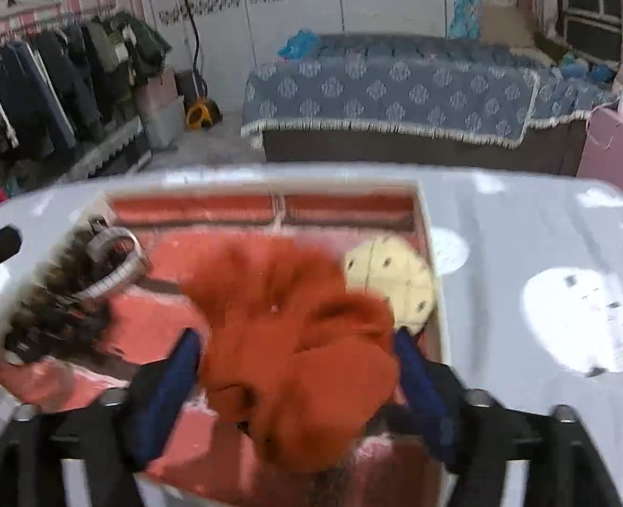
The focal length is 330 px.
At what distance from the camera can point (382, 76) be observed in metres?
1.15

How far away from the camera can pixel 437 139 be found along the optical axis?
4.222 ft

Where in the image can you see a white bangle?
(113, 268)

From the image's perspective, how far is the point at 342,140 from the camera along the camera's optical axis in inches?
52.98

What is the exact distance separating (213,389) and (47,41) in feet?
6.64

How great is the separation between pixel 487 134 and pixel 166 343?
1.47 metres

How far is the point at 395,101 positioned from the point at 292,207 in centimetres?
114.5

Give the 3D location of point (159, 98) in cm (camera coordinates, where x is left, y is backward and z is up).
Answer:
(130.4, -240.5, 135.3)

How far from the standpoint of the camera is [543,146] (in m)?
1.22

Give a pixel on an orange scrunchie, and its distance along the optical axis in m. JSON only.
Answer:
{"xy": [299, 337], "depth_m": 0.112}

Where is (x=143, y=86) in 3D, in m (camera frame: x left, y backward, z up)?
(1.354, -2.167, 1.369)

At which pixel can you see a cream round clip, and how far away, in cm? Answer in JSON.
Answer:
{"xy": [392, 278], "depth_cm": 16.6}

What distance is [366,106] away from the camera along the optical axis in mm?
1235

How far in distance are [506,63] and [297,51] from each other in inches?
62.02

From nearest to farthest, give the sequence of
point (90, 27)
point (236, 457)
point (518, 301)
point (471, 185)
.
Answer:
point (236, 457), point (518, 301), point (471, 185), point (90, 27)

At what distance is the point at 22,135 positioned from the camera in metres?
1.01

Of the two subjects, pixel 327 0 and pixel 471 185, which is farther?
pixel 327 0

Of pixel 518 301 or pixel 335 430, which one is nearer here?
pixel 335 430

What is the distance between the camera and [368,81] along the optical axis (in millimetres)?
1169

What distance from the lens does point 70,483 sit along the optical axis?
0.12 metres
